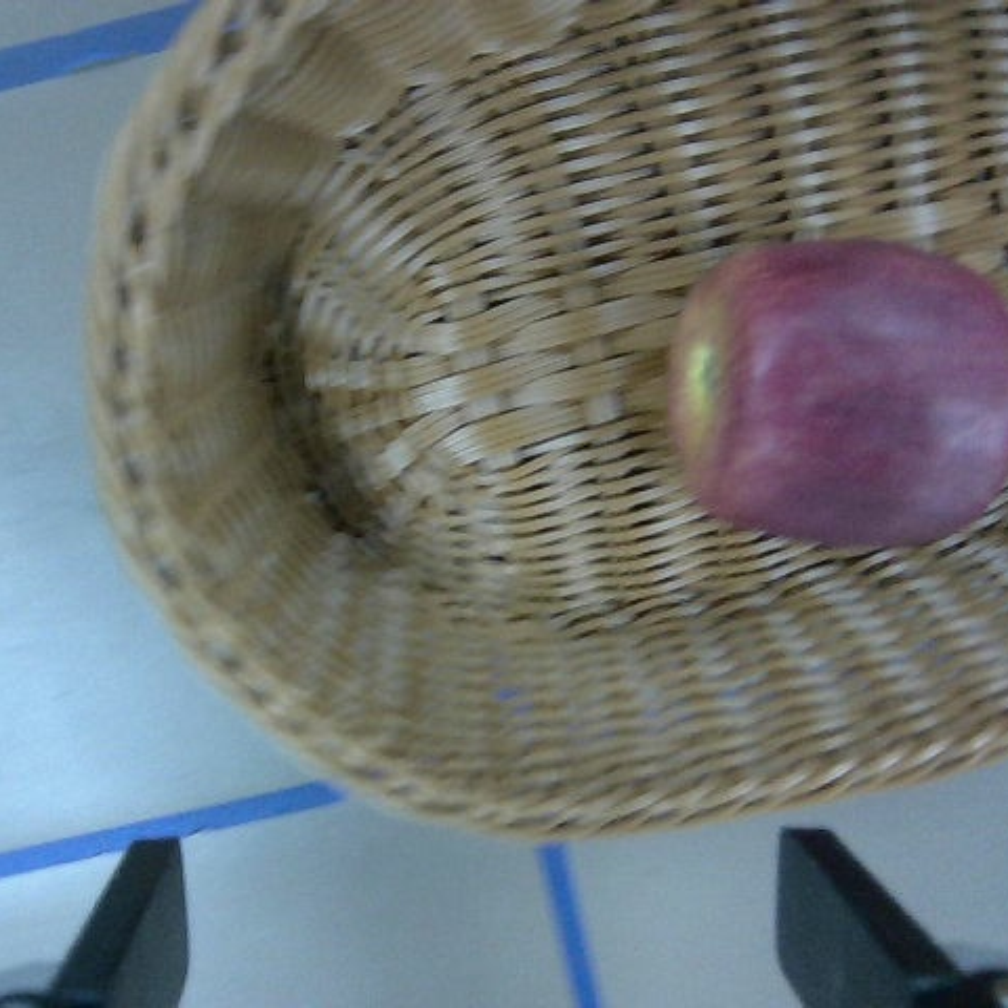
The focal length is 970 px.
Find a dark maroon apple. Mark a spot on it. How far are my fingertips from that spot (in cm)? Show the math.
Where the fingertips would meet: at (477, 862), depth ≈ 16.0 cm
Dark maroon apple: at (845, 372), depth ≈ 21.2 cm
Forward = object depth - fingertip depth = 21.2 - 16.0 = 5.2 cm
Right of the fingertips ≈ 8.4 cm
Down from the fingertips ≈ -8.7 cm
Total distance = sqrt(forward^2 + right^2 + down^2) = sqrt(5.2^2 + 8.4^2 + (-8.7)^2) = 13.2 cm
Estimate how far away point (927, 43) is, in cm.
26.0
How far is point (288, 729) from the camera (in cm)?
24.4
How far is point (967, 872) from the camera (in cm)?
34.5
